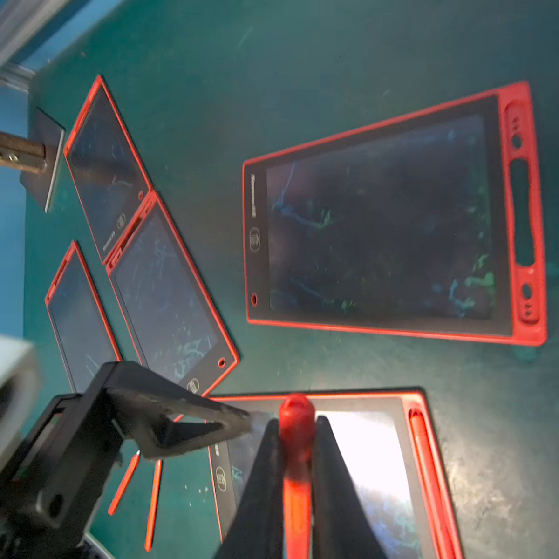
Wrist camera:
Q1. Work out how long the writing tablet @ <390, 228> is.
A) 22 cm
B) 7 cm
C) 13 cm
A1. A) 22 cm

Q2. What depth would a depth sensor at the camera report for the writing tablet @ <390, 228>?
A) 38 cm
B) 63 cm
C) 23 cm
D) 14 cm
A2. C) 23 cm

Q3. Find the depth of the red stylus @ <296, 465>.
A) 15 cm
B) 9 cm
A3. B) 9 cm

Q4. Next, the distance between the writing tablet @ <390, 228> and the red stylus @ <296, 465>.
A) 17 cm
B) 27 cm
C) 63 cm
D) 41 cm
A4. A) 17 cm

